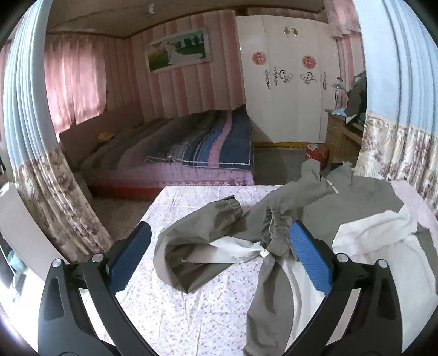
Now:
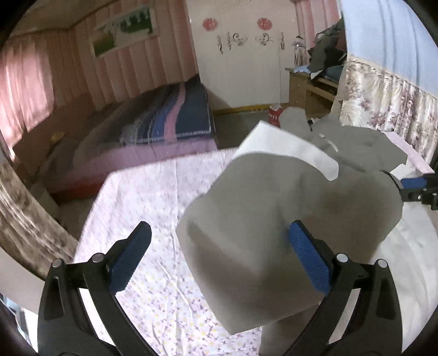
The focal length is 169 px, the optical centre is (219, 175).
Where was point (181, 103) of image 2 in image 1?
[227, 133]
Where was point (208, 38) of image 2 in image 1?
[256, 71]
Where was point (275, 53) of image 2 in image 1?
[317, 92]
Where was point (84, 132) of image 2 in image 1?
[132, 139]
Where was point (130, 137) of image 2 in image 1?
[177, 156]
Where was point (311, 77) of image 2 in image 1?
[346, 121]
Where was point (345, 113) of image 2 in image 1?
[360, 163]
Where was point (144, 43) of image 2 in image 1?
[197, 66]
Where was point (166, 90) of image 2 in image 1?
[214, 115]
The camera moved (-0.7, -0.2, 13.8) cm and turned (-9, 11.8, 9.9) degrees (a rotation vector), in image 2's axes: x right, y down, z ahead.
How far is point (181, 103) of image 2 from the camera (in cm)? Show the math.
Same point in image 1: (227, 133)
Lens distortion: too large to triangulate
Estimated depth: about 138.0 cm
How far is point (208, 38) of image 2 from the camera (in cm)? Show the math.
Same point in image 1: (256, 71)
Lens distortion: too large to triangulate
Estimated depth: about 166.0 cm
